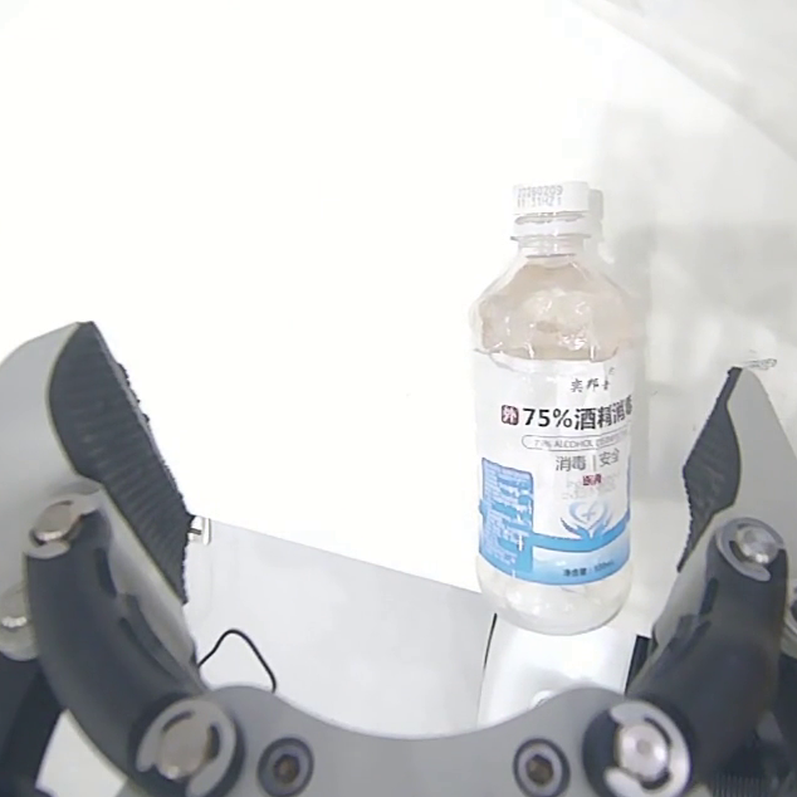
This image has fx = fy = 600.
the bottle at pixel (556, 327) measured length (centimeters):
17.5
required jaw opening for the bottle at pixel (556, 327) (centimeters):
6.0
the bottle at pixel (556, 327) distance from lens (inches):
8.6
